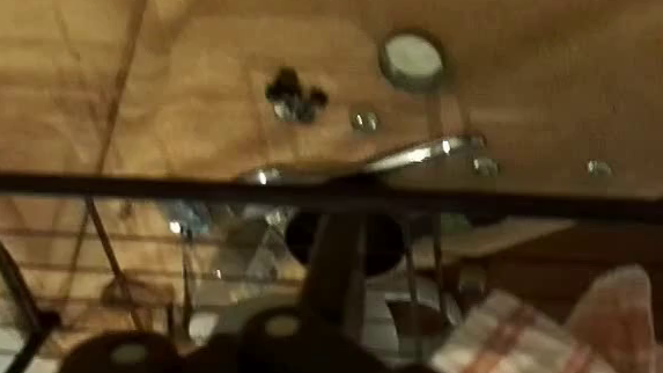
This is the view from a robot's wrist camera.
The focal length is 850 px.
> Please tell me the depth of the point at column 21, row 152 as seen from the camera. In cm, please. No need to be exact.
69 centimetres.
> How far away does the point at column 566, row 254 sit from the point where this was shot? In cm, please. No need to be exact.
63 centimetres.
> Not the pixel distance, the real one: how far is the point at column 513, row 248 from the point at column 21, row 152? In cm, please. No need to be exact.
38 centimetres.
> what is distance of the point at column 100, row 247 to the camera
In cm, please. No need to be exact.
73 centimetres.
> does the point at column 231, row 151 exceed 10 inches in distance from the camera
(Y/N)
Y.
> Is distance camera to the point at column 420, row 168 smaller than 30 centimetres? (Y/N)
N.
